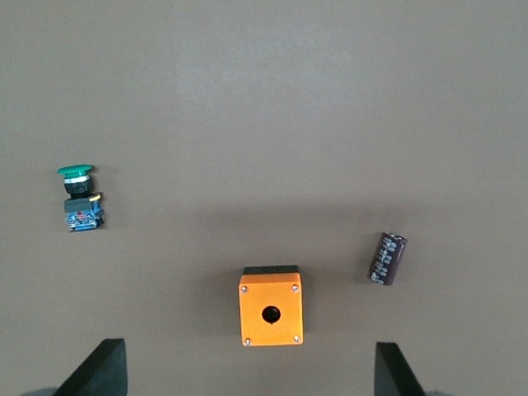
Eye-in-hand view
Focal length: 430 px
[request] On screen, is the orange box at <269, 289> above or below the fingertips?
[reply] above
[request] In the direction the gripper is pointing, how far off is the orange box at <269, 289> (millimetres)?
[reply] around 323 mm
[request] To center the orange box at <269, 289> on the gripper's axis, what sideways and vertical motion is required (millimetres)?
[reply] left: 2 mm; down: 84 mm
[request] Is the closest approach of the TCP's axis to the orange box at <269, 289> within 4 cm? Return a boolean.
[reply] false
